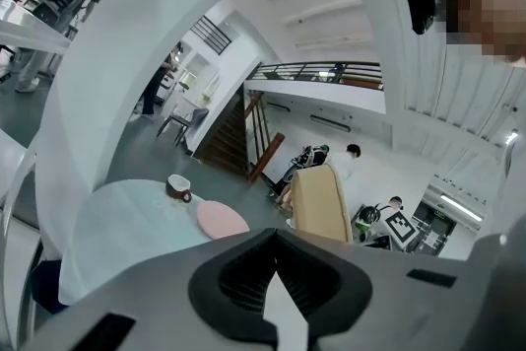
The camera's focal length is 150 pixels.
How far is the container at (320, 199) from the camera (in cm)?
17.3
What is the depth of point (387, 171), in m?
2.70
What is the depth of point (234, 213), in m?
0.71
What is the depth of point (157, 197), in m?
0.47
